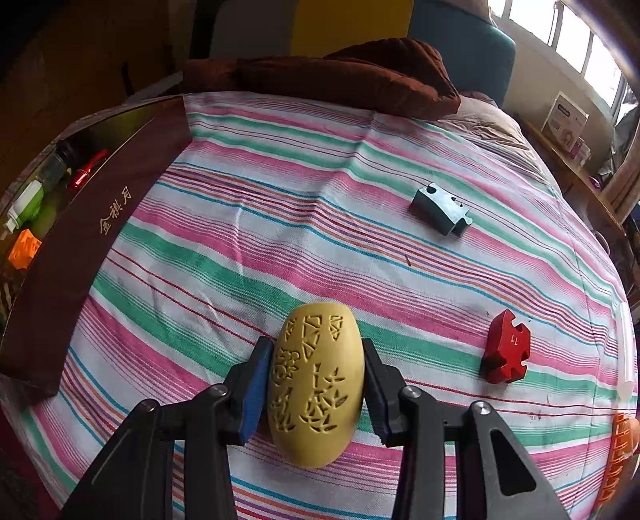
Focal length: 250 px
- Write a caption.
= A robotic gripper holds a patterned yellow object over a striped bedspread scattered with small blocks.
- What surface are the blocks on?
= A bed with a striped cover
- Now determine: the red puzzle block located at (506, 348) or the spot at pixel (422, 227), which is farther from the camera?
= spot at pixel (422, 227)
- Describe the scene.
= A black two-jawed gripper holds a yellow, rounded object with cut-out patterns above a bed with a striped cover. A red block and a dark grey-blue block lie on the cover, with an orange piece near the right edge. A dark brown box holding colourful items is on the left, and a brown cloth lies at the far end of the bed.
